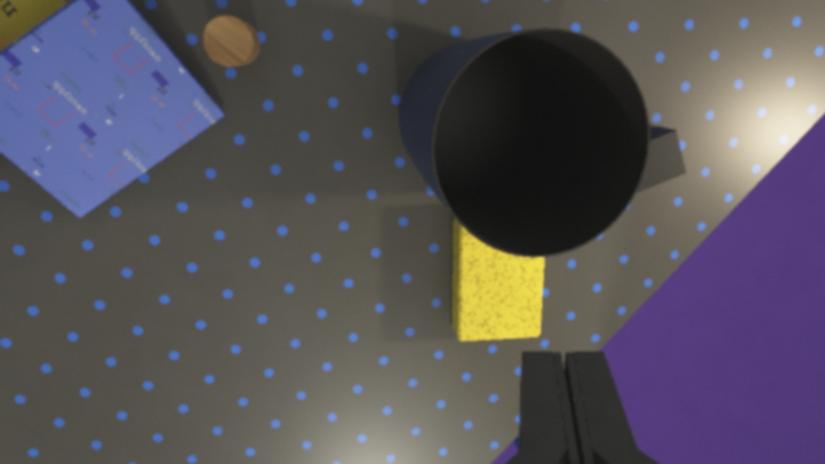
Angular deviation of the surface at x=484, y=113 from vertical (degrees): 90
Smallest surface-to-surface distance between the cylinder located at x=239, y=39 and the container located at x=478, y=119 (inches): 4
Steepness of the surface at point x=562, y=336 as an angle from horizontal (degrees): 0
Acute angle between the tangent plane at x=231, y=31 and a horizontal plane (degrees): 0
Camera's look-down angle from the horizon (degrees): 75
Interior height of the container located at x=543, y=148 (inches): 8
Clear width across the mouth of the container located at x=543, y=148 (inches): 5
